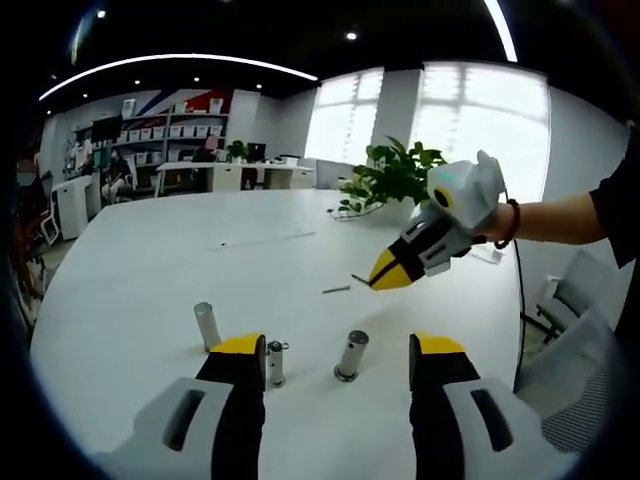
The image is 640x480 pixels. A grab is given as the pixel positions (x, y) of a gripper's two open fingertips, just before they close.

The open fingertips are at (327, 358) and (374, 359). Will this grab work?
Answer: Yes

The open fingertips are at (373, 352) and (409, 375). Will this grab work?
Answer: No

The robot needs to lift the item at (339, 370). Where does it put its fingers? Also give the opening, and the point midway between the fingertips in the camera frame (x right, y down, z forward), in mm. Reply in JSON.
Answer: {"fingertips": [[334, 352], [368, 360]], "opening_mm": 35, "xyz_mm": [19, 114, 193]}

